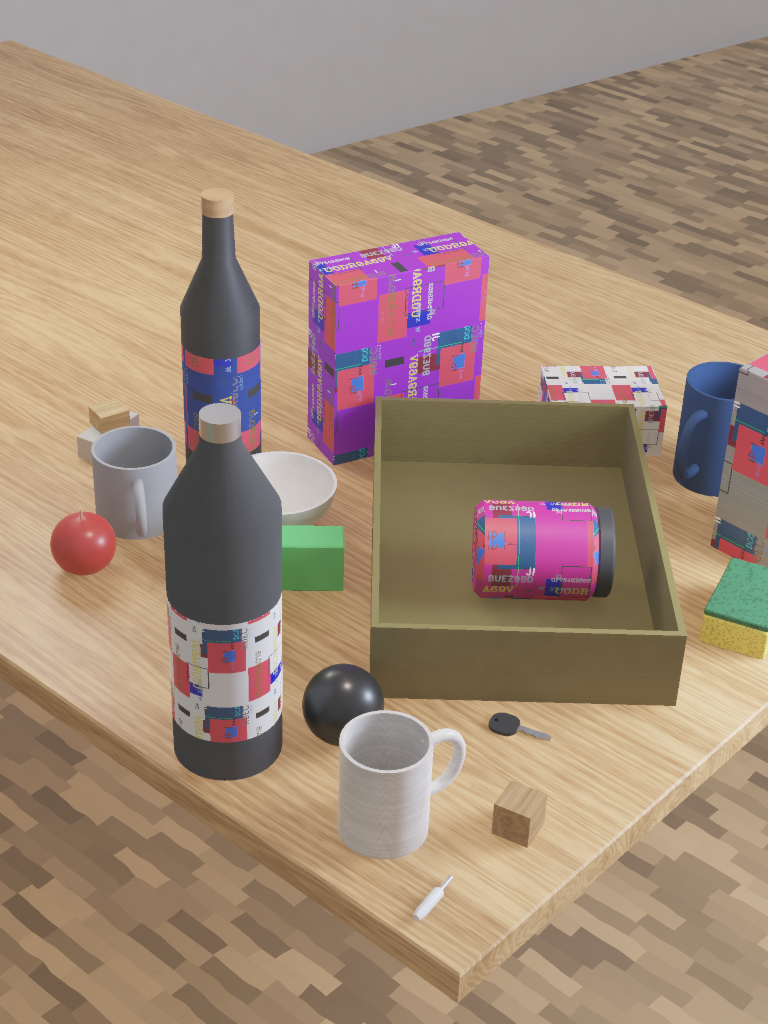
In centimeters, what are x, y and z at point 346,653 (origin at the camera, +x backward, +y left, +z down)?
(-150.3, 3.3, 12.4)

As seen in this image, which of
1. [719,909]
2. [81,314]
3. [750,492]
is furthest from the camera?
[719,909]

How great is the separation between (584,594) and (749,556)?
192 mm

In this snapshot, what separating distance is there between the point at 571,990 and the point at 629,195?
8.790 feet

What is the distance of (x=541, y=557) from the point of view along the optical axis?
1516 millimetres

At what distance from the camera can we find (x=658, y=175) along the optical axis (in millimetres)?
4607

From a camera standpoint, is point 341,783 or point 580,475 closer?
point 341,783

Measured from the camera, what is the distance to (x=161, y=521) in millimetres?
1638

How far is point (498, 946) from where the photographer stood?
1.24 m

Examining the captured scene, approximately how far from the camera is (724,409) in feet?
5.50

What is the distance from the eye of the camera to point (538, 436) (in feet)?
5.73

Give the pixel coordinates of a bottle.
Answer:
(224, 605)

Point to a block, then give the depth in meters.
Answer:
[109, 415], 1.740 meters

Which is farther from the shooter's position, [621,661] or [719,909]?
[719,909]

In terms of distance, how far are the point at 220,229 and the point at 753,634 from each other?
60.3 centimetres

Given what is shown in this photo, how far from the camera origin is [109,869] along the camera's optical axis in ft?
7.98

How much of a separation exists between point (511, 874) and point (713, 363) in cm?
65.8

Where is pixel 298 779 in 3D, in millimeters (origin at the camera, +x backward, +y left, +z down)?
(-1367, 68, 213)

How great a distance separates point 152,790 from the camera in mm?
2568
